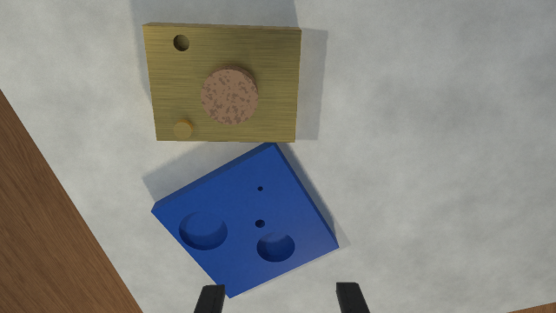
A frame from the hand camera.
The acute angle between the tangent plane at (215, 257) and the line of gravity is 90°.
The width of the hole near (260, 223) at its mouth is 1 centimeter.
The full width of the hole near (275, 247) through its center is 4 centimeters.
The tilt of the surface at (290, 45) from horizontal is 0°.
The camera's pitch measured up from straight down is 26°.
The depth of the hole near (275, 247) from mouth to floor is 1 centimeter.
